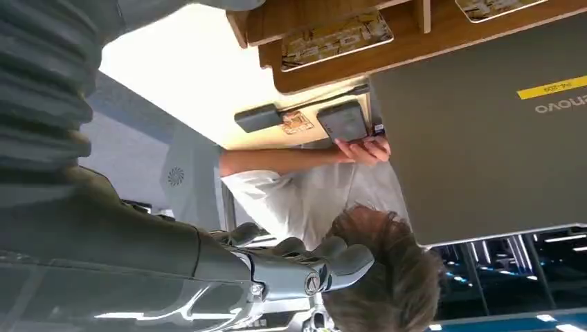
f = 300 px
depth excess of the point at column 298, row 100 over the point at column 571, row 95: 0.18 m
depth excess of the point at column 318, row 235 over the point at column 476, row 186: 0.37 m
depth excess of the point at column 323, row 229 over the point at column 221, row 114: 0.18 m
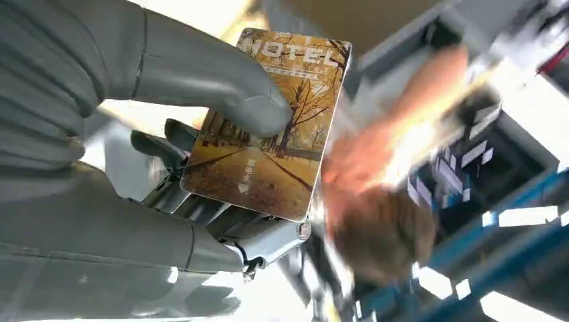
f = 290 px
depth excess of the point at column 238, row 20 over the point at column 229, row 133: 0.35 m
